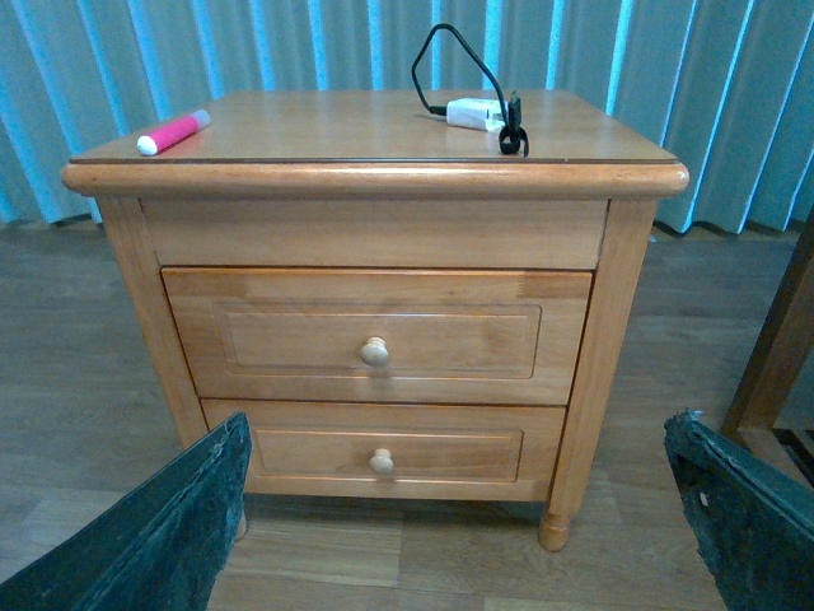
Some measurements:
the pink marker at [172, 131] fingertip range: 42.9 centimeters.
the drawer at [375, 335] left-right relation to gripper: Left.
camera range to the drawer at [375, 335]: 46.3 centimeters.
